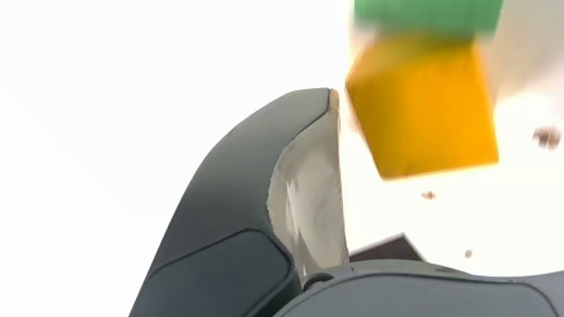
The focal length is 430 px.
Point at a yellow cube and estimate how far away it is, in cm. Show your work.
Position in the image: (415, 87)
Endpoints: (356, 113), (486, 91)
Span in the image = sqrt((486 - 356)**2 + (113 - 91)**2) = 132 px
Real span ~ 3.8 cm
Distance = focal length * real span / span in the image = 430 * 3.8 / 132 = 12.4 cm
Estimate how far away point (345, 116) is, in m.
0.183
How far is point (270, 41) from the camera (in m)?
0.174
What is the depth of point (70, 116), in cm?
22.8
